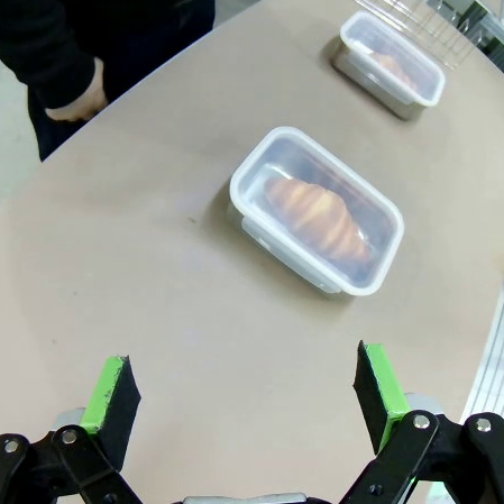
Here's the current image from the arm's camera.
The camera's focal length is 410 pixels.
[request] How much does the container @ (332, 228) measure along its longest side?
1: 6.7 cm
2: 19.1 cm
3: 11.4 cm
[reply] 2
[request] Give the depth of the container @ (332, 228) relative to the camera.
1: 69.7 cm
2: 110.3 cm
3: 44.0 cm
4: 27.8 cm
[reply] 3
